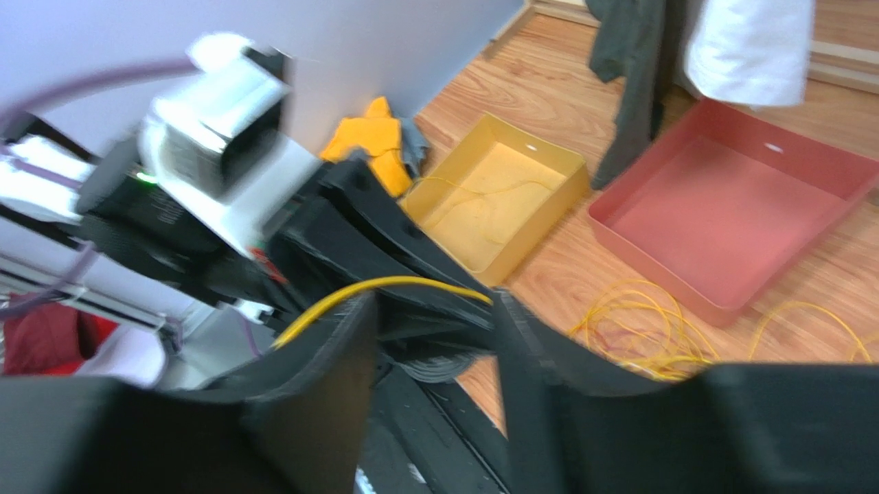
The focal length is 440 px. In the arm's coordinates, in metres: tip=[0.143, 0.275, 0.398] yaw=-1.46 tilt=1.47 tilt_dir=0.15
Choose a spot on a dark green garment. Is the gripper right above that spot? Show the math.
Dark green garment: pixel (636, 45)
Going straight down, the gripper lands at: (591, 455)
Error right in the picture: about 0.126 m
Error up in the picture: about 0.294 m
Picture right, in the arm's axes = (cos(yaw), sin(yaw)) = (cos(-1.46), sin(-1.46)) = (0.111, -0.994)
Picture up, in the arm's axes = (-sin(yaw), cos(yaw)) = (0.994, 0.111)
Move = error right * picture right + error up * picture up = 0.126 * (0.111, -0.994) + 0.294 * (0.994, 0.111) = (0.306, -0.093) m
New position = tip + move = (0.143, 0.275) + (0.306, -0.093) = (0.449, 0.182) m
Distance to move = sqrt(0.306^2 + (-0.093)^2) = 0.320 m
Lined up (within 0.02 m)? 0.320 >= 0.02, so no
